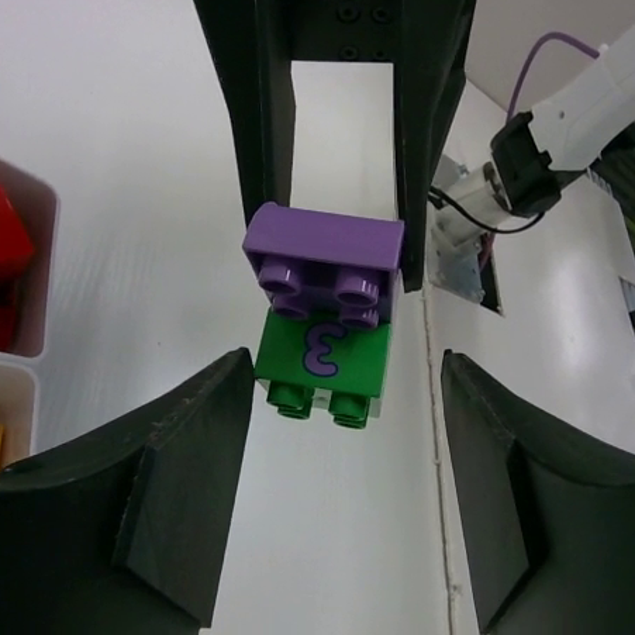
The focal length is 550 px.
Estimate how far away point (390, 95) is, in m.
0.676
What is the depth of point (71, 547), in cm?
6.1
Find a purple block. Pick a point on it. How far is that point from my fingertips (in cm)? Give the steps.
Where the fingertips would meet: pixel (344, 366), depth: about 14.9 cm
Purple block: pixel (316, 261), depth: about 11.9 cm
Forward = object depth - fingertip depth = 11.9 - 14.9 = -3.0 cm
Right of the fingertips: about -0.5 cm
Down from the fingertips: about -2.6 cm
Total distance = sqrt(forward^2 + right^2 + down^2) = sqrt((-3.0)^2 + (-0.5)^2 + (-2.6)^2) = 4.0 cm
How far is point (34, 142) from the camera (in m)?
0.351
